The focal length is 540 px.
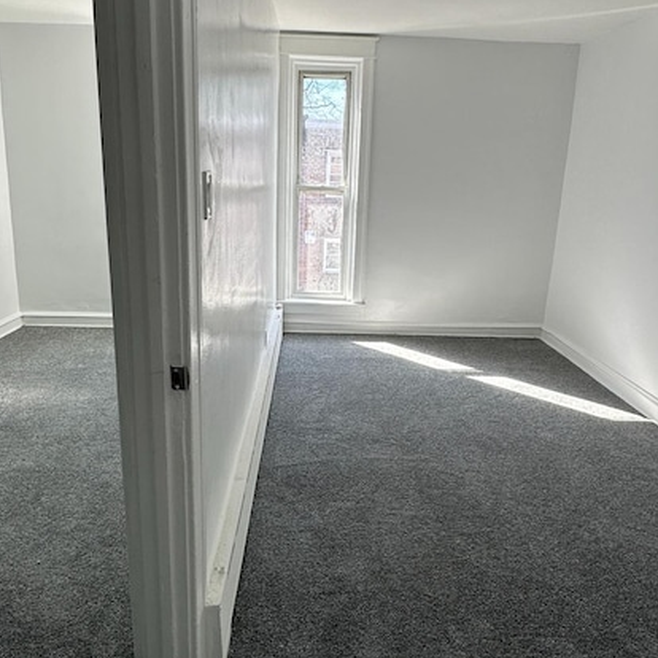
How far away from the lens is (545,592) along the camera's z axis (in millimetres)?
1814

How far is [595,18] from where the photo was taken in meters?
3.15

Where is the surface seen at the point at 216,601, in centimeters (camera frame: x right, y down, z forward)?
(-28, 67, 138)

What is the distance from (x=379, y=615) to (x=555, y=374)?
2491 mm

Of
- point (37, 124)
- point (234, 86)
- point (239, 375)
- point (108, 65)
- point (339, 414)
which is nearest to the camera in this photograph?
point (108, 65)

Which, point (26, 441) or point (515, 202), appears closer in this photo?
point (26, 441)

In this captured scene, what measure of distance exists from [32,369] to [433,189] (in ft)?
10.0

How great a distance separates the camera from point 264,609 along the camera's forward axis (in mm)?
1683

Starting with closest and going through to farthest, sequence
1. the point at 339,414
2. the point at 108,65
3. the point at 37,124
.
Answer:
the point at 108,65 → the point at 339,414 → the point at 37,124

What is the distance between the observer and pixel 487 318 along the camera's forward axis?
443 cm

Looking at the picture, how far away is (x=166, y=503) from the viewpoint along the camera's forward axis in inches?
47.4

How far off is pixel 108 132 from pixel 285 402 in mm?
2217

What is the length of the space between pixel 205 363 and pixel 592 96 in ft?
11.9

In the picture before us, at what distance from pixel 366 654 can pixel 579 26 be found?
3.64 metres

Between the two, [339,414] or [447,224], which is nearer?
[339,414]

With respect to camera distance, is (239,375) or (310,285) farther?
(310,285)

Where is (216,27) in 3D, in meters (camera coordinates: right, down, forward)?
(-0.29, -0.76, 1.32)

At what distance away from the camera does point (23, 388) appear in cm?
312

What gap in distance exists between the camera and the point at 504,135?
4.02 metres

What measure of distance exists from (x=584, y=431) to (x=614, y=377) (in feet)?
2.42

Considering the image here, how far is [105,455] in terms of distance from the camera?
2460mm

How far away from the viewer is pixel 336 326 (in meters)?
4.40

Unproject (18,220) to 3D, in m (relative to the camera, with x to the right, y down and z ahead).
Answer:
(-2.38, -0.84, 4.04)
